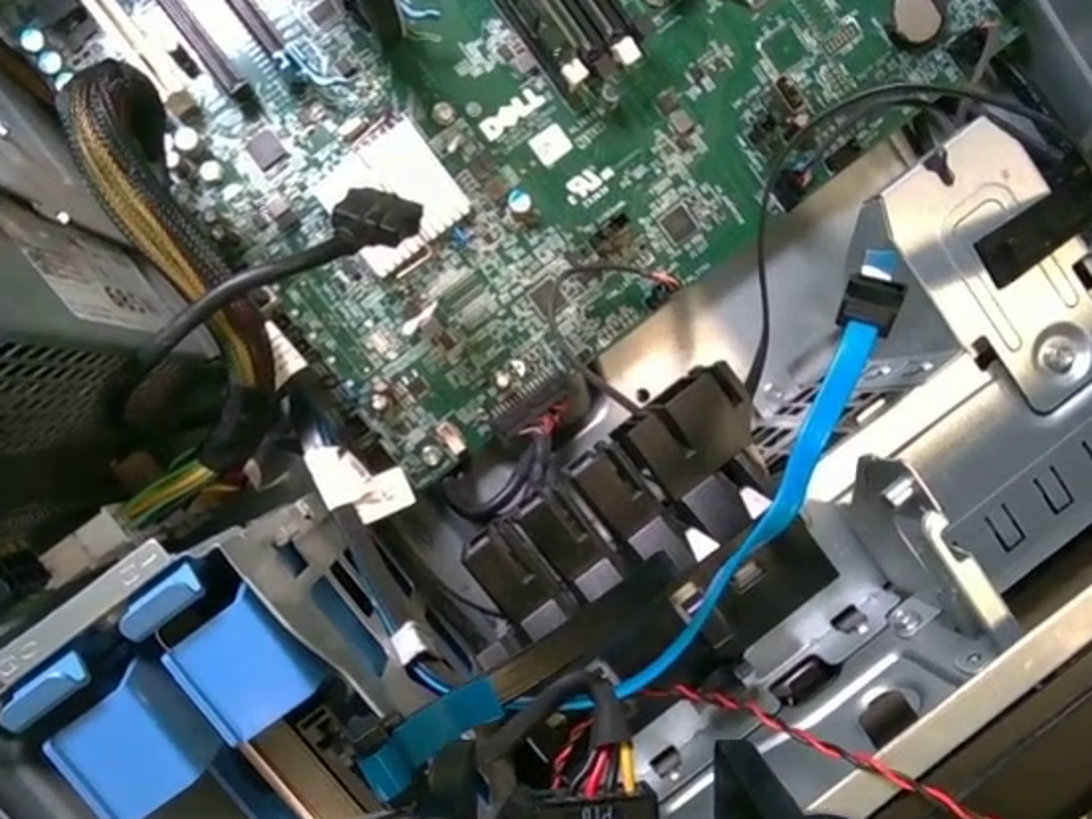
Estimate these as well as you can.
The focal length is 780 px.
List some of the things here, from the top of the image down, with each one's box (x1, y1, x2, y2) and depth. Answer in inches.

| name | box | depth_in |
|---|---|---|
| multicolored wire bundle | [57, 59, 275, 526] | 8.3 |
| black power connector cable | [117, 188, 422, 409] | 9.3 |
| thin black cable | [127, 238, 359, 395] | 8.3 |
| thin black cable | [523, 432, 553, 500] | 11.6 |
| thin black cable | [442, 440, 539, 524] | 11.6 |
| blue plastic drive bracket | [119, 561, 204, 643] | 6.3 |
| blue plastic drive bracket | [161, 585, 327, 748] | 6.6 |

